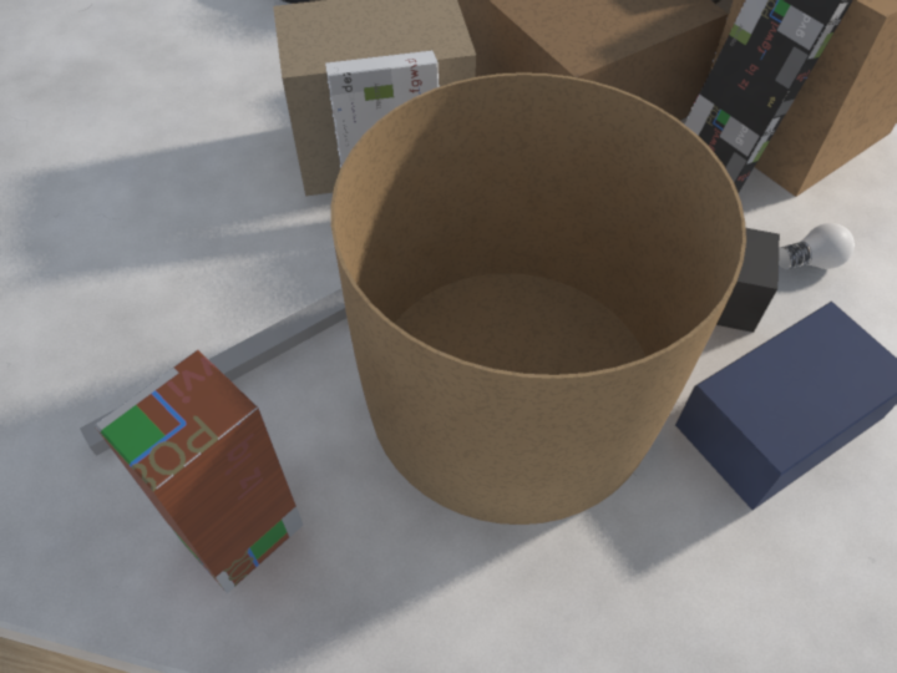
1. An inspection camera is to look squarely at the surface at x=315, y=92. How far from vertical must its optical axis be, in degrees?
90°
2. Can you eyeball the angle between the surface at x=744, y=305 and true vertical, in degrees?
0°
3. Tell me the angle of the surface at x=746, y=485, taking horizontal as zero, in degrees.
90°
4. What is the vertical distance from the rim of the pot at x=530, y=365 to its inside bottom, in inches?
4.6 in
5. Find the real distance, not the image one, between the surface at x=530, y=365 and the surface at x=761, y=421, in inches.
4.0 in
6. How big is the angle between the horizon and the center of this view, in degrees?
55°
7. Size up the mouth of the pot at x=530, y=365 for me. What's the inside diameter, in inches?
5.3 in
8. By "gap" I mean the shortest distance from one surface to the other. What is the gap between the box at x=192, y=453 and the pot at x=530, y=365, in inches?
1.6 in
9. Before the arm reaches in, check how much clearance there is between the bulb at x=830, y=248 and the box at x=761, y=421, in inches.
1.5 in
